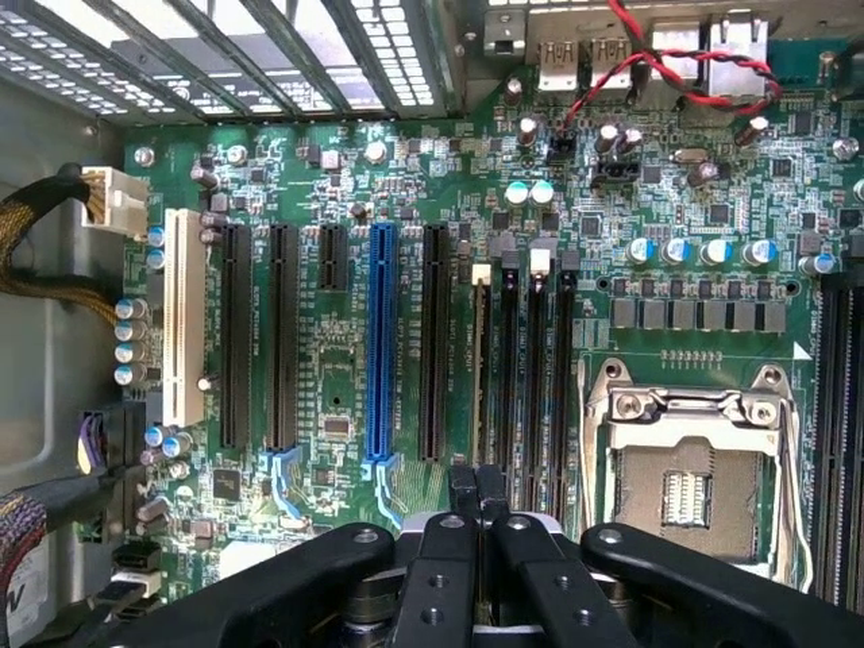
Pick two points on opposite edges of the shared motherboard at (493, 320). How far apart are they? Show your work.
Actual size ~ 27.2 cm
Edges: (118, 328), (822, 313)
Apparent size = sqrt((822 - 118)**2 + (328 - 313)**2) = 704 px
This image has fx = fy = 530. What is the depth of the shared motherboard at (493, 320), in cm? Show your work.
Distance = focal length * actual size / apparent size = 530 * 27.2 / 704 = 20.5 cm
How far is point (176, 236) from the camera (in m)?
0.206
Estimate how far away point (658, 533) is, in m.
0.196
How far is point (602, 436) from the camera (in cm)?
19.8
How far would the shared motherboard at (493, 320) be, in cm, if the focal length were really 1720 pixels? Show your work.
Distance = focal length * actual size / apparent size = 1720 * 27.2 / 704 = 66.5 cm
